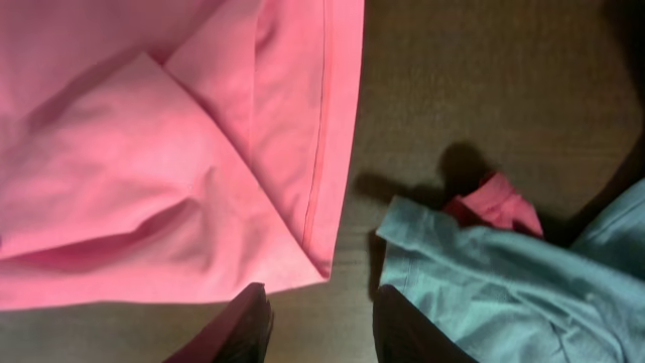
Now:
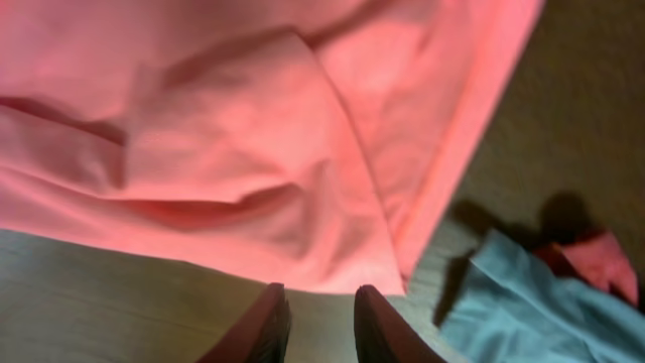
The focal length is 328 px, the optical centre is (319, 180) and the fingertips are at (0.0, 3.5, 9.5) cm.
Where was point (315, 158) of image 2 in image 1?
[203, 168]
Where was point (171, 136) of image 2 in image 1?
[40, 183]
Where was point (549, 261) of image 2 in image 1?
[455, 214]
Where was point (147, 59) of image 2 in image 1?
[8, 111]
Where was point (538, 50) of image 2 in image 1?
[389, 13]
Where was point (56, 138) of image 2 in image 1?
out of view
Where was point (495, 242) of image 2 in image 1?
[394, 209]
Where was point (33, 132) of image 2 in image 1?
out of view
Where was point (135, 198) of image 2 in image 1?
[18, 252]
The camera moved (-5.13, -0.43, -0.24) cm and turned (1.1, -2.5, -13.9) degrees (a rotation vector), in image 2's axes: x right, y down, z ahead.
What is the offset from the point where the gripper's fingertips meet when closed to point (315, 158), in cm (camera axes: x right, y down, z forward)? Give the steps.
In image 1: (203, 168)
Lens distortion: small
Corrected for the turn = (203, 168) rotated by (-1.1, 2.5, 13.9) degrees = (224, 149)
Parallax in x = 224 - 315 = -91 px
Pixels from centre = 224 - 319 = -95 px
Depth = (focal length * move right - pixels from centre * move ahead) / parallax = (328 * (-5.13) - (-95) * (-0.24)) / (-91) = (-1682.64 - 22.8) / (-91) = -1705.44 / (-91) = 18.7 cm
Right of the camera = (x - centre x) * depth / focal length = (315 - 319) * 18.7 / 328 = -0.2 cm
Down from the camera = (y - centre y) * depth / focal length = (158 - 180) * 18.7 / 328 = -1.3 cm
From the fingertips = (right, down, depth) - fingertips = (-0.2, -1.3, 18.7) - (0.0, 3.5, 9.5) = (-0.2, -4.8, 9.2) cm
Between the fingers? no
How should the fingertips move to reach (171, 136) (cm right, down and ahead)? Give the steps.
In image 1: (40, 183)
Lens distortion: small
Corrected for the turn = (40, 183) rotated by (-1.1, 2.5, 13.9) degrees = (70, 126)
Parallax in x = 70 - 171 = -101 px
Pixels from centre = 70 - 319 = -249 px
Depth = (focal length * move right - pixels from centre * move ahead) / parallax = (328 * (-5.13) - (-249) * (-0.24)) / (-101) = (-1682.64 - 59.76) / (-101) = -1742.4 / (-101) = 17.3 cm
Right of the camera = (x - centre x) * depth / focal length = (171 - 319) * 17.3 / 328 = -7.8 cm
Down from the camera = (y - centre y) * depth / focal length = (136 - 180) * 17.3 / 328 = -2.3 cm
From the fingertips = (right, down, depth) - fingertips = (-7.8, -2.3, 17.3) - (0.0, 3.5, 9.5) = (-7.8, -5.8, 7.8) cm
Between the fingers? no
